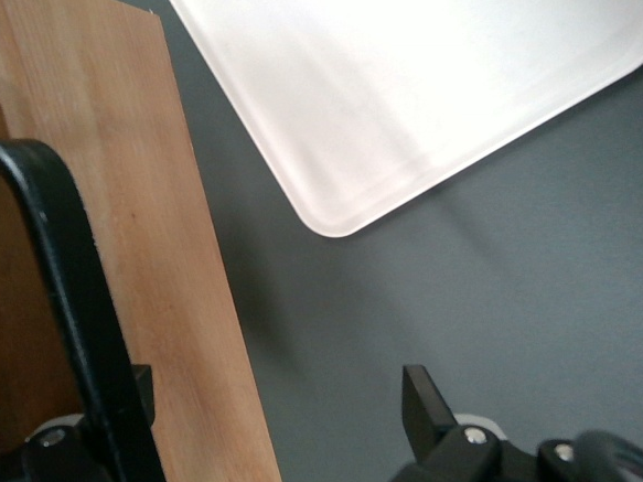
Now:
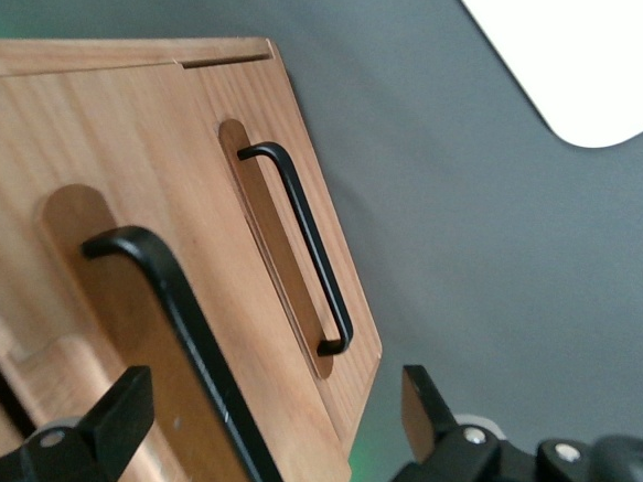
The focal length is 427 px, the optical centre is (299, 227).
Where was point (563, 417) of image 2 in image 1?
out of view
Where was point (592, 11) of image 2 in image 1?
[325, 122]
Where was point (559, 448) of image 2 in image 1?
on the gripper
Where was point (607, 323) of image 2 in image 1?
[367, 408]
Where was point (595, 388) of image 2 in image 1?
[365, 475]
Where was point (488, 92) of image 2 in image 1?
[257, 179]
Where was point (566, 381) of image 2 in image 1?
[341, 464]
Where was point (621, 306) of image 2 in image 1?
[376, 391]
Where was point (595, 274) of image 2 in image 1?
[353, 357]
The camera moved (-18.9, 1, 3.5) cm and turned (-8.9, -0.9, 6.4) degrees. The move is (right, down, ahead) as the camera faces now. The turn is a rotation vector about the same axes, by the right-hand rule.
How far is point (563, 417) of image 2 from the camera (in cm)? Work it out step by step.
Same point in image 1: out of view, so can't triangulate
Depth by eye ≈ 42.5 cm
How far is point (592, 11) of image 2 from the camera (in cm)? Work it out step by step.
Same point in image 1: (325, 122)
Lens distortion: small
Corrected for the turn = (325, 122) rotated by (8.9, 0.9, -6.4) degrees = (317, 45)
Shift in x = 317 − 592 = -275 px
Pixels from centre = 317 − 299 = 18 px
Depth = (focal length × move right − pixels from centre × move ahead) / shift = (427 × (-18.9) − 18 × 3.5) / (-275) = (-8070.3 − 63) / (-275) = -8133.3 / (-275) = 29.6 cm
